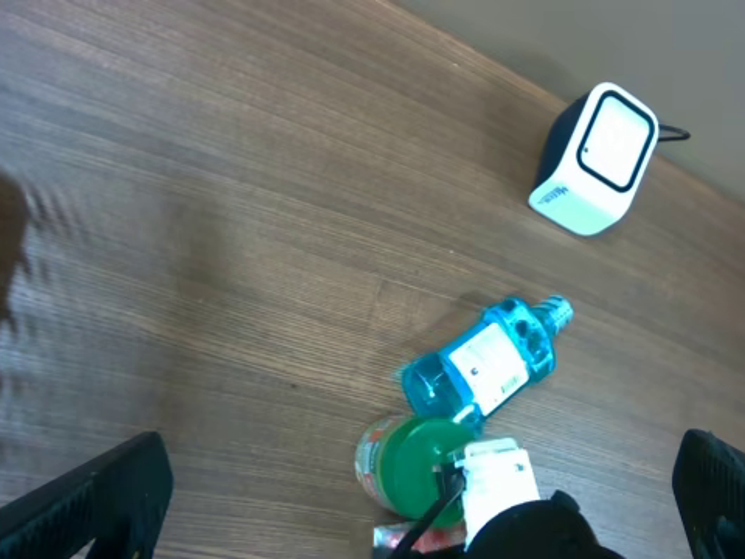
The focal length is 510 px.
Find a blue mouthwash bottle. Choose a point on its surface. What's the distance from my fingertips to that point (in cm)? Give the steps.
Where the fingertips would meet: at (420, 458), depth ~ 9.5 cm
Blue mouthwash bottle: at (466, 378), depth ~ 40.4 cm
Forward = object depth - fingertip depth = 40.4 - 9.5 = 30.9 cm
Right of the fingertips ~ 3.4 cm
Down from the fingertips ~ 4.4 cm
Total distance = sqrt(forward**2 + right**2 + down**2) = sqrt(30.9**2 + 3.4**2 + 4.4**2) = 31.4 cm
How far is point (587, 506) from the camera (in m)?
0.47
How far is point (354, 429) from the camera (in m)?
0.39
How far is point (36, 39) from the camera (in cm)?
36.0
